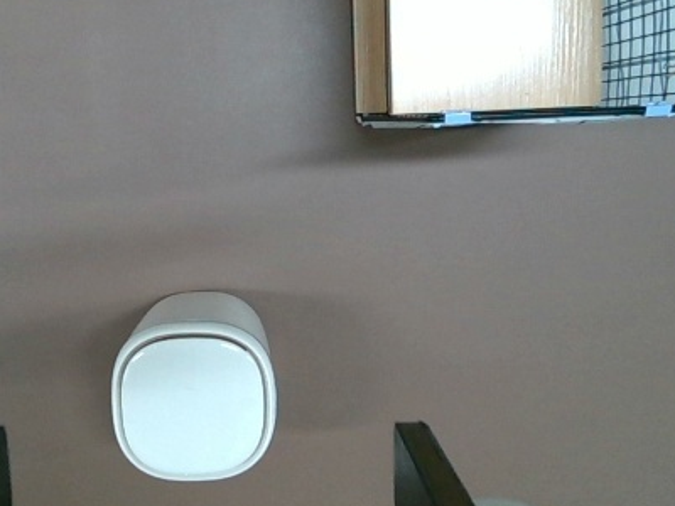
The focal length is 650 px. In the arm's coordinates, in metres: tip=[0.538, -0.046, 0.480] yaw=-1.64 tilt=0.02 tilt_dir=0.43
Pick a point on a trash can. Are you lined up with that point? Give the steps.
Trash can: pixel (194, 383)
Where the gripper would land: (246, 193)
Gap right in the image: about -0.042 m
Gap up in the image: about -0.138 m
Image right, in the arm's axes = (cos(yaw), sin(yaw)) = (cos(-1.64), sin(-1.64)) = (-0.069, -0.998)
Image up, in the arm's axes = (-sin(yaw), cos(yaw)) = (0.998, -0.069)
Move = gap right * image right + gap up * image up = -0.042 * (-0.069, -0.998) + (-0.138) * (0.998, -0.069) = (-0.135, 0.051) m
New position = tip + move = (0.538, -0.046) + (-0.135, 0.051) = (0.403, 0.005) m
Length of the move = sqrt((-0.135)^2 + 0.051^2) = 0.144 m
Lined up (within 0.02 m)? 0.144 >= 0.02, so no
